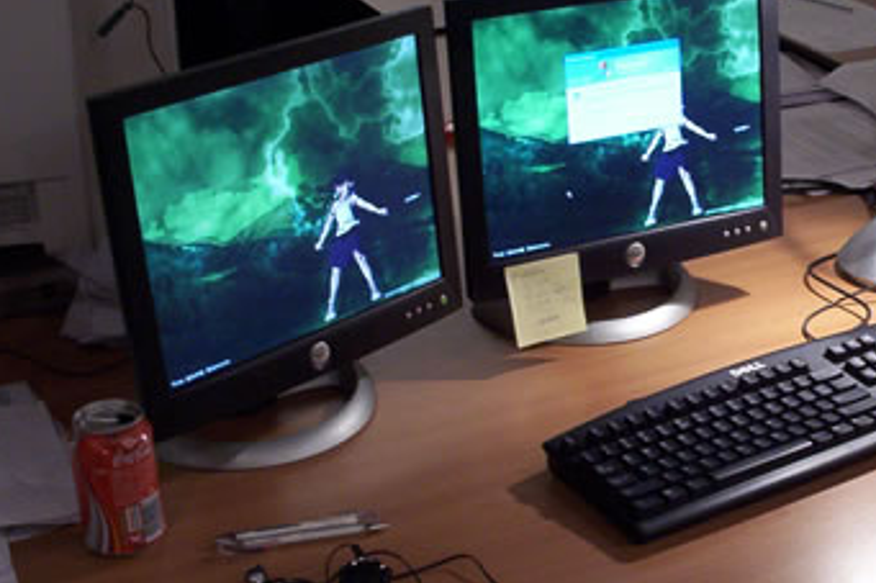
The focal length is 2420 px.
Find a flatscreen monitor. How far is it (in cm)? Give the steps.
Location: (276, 229)
Edges: (183, 461), (373, 19)
Size in the image = √((373 − 183)² + (461 − 19)²) = 481 px
Physical size ≈ 38.7 cm
Distance from the camera = focal length × physical size / size in the image = 2420 × 38.7 / 481 = 194.7 cm
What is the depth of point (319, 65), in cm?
194.7
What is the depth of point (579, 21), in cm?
209.2
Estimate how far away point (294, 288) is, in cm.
196.9
